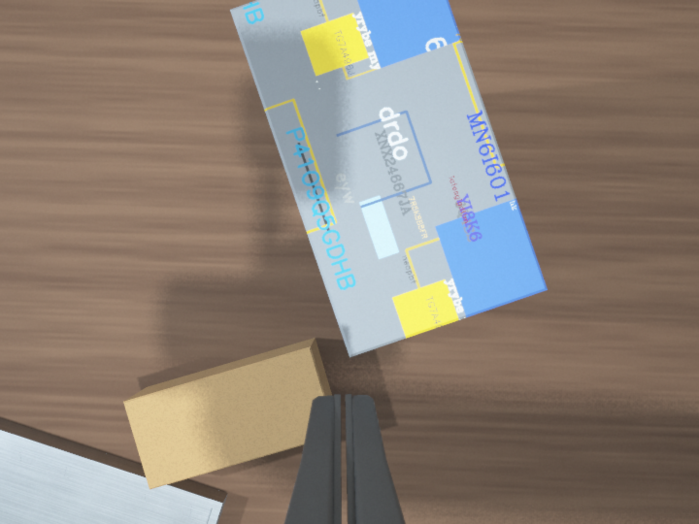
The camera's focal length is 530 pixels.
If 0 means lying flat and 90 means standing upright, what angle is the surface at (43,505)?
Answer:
~0 degrees.
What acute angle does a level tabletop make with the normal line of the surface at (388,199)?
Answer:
~90 degrees.
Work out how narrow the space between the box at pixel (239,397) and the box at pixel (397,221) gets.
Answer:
~1.1 inches.
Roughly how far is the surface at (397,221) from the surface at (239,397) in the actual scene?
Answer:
~6.6 inches.
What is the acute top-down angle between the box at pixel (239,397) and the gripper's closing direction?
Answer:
~16 degrees.
